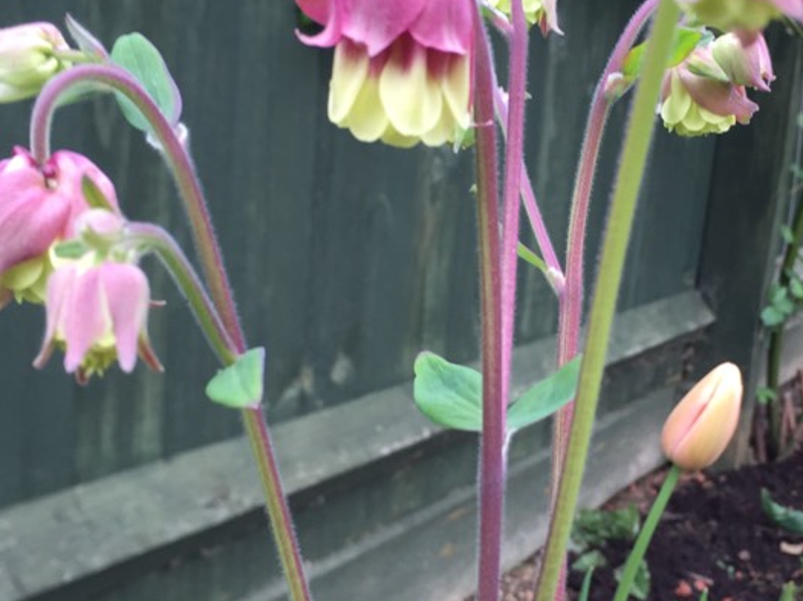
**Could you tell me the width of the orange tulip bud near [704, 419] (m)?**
0.030 meters

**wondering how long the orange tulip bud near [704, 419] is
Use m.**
0.054 meters

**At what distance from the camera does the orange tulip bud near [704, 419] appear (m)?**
0.770 meters

